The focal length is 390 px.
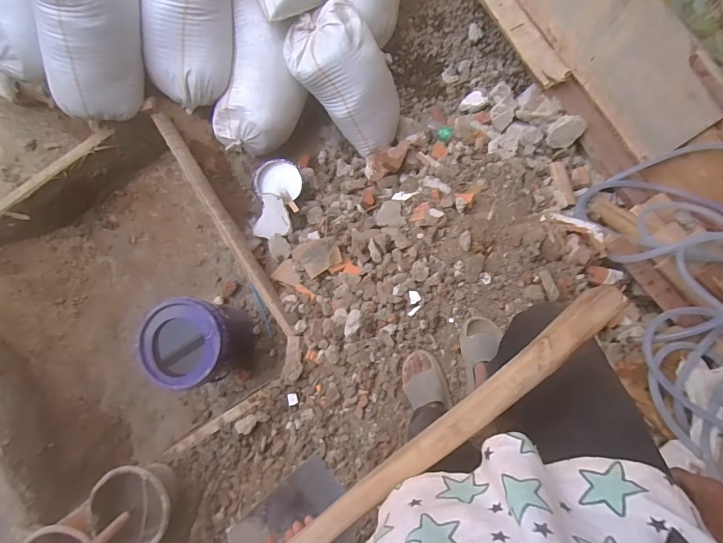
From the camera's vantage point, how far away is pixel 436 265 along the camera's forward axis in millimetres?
1168

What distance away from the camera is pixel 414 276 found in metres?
1.158

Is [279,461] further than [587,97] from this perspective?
No

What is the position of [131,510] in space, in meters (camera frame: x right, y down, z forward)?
(-0.694, 0.720, 1.181)

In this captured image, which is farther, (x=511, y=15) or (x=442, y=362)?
(x=511, y=15)

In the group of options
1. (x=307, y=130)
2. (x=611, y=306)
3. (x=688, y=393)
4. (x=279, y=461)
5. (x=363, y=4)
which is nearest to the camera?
(x=611, y=306)

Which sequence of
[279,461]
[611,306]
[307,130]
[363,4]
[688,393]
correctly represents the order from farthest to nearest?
1. [307,130]
2. [363,4]
3. [279,461]
4. [688,393]
5. [611,306]

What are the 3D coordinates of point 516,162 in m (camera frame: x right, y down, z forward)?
(0.542, -0.382, 1.371)

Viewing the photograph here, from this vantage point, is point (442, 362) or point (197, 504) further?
point (197, 504)

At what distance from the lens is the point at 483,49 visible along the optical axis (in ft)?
5.188

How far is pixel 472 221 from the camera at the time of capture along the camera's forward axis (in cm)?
117.1

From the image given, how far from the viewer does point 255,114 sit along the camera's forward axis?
1.396 m

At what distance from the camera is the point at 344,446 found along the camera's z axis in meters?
1.165

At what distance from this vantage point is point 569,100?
4.693 ft

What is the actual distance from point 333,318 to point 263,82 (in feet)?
2.830

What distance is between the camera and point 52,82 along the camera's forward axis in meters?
1.243

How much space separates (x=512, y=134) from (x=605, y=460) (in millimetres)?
1254

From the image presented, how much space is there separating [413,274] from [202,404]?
1067 mm

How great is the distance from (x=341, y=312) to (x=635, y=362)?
2.641ft

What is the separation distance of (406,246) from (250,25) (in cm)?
92.3

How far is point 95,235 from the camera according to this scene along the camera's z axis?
169.3 cm

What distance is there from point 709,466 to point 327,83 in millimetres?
1436

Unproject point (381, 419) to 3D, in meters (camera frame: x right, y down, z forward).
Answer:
(0.059, 0.433, 1.146)
